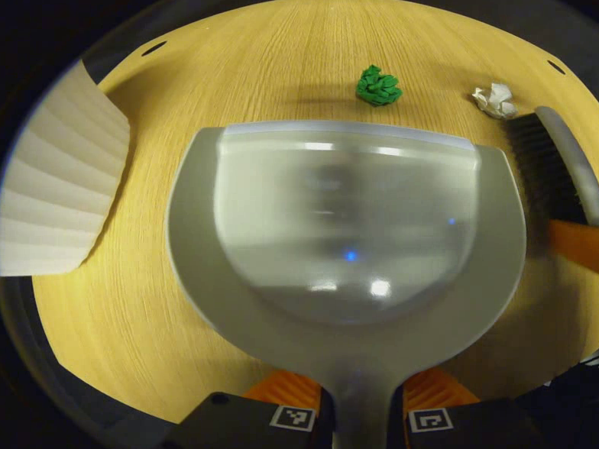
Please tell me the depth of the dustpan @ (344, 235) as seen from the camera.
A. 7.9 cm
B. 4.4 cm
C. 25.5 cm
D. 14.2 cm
D.

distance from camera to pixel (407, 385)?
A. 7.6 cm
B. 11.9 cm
A.

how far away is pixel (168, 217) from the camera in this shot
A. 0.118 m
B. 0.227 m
A.

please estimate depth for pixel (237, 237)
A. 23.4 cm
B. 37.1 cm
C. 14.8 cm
C.

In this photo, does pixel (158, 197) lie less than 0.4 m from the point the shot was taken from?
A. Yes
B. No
A.

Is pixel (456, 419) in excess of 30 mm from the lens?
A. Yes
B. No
A.

